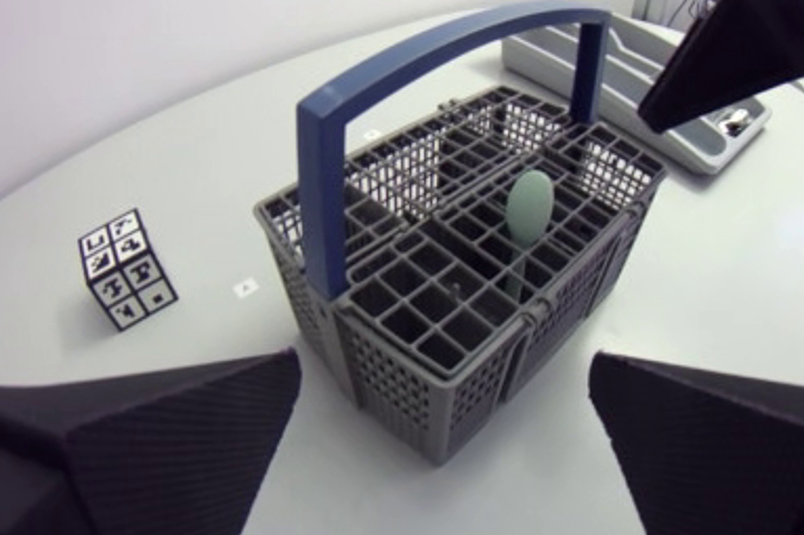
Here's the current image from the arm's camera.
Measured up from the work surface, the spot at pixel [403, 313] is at 112mm.
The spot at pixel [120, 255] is 60mm above the work surface.
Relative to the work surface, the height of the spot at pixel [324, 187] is 174mm.
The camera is 286mm above the work surface.
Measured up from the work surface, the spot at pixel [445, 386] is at 112mm.
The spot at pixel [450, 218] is 120mm above the work surface.
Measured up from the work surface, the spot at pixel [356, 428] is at 0mm.
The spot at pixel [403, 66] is 209mm above the work surface.
